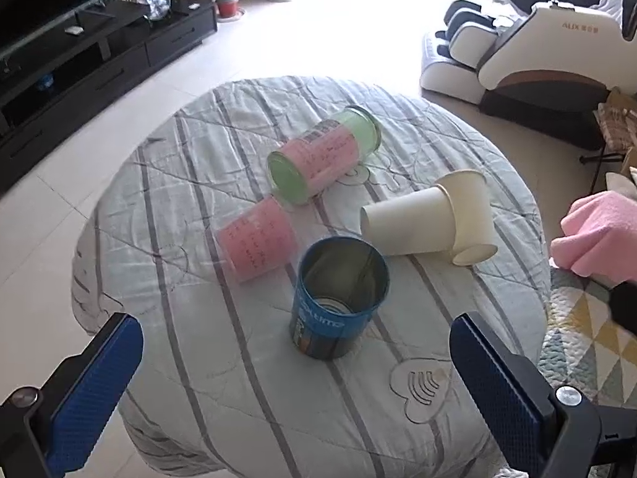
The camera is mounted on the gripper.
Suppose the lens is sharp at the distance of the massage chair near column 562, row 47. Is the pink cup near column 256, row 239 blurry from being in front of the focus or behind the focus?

In front of the focus

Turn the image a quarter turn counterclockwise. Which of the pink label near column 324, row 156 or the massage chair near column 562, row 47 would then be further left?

The massage chair

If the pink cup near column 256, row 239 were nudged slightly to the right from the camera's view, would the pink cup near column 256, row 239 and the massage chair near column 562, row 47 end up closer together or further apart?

Closer together

